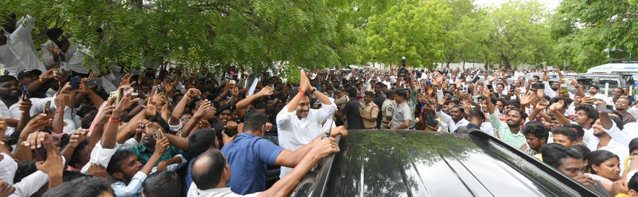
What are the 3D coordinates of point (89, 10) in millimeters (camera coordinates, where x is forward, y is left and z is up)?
(5039, 2990, 1150)

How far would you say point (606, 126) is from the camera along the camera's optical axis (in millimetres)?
4328

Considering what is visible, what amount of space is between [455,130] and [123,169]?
15.3 ft

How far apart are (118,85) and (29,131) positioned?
4.83 meters

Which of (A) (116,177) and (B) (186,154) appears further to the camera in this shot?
(B) (186,154)

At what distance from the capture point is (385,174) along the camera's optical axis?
223 centimetres

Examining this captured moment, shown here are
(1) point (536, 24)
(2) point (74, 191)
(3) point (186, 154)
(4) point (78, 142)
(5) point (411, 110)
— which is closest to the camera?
(2) point (74, 191)

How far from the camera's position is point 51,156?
8.20ft

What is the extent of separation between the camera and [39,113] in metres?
4.78

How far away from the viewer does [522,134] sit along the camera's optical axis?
5.22m

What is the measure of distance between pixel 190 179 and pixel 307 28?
3.80 metres

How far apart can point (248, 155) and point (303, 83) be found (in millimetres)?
1432

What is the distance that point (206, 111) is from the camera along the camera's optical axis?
4117 millimetres

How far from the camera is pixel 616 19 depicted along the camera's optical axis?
1864 centimetres

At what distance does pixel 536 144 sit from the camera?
4.12m

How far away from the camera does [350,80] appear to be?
2081 centimetres

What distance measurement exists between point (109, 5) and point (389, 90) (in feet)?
16.6

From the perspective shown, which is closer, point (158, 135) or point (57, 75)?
point (158, 135)

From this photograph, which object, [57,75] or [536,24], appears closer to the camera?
[57,75]

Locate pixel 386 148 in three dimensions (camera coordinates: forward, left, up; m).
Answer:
(2.69, -0.47, -0.35)

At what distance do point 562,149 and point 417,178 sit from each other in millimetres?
1677

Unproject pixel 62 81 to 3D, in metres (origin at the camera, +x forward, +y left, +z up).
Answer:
(4.88, 3.24, 0.21)

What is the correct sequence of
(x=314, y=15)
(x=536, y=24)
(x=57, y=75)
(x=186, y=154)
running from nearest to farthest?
(x=186, y=154)
(x=57, y=75)
(x=314, y=15)
(x=536, y=24)
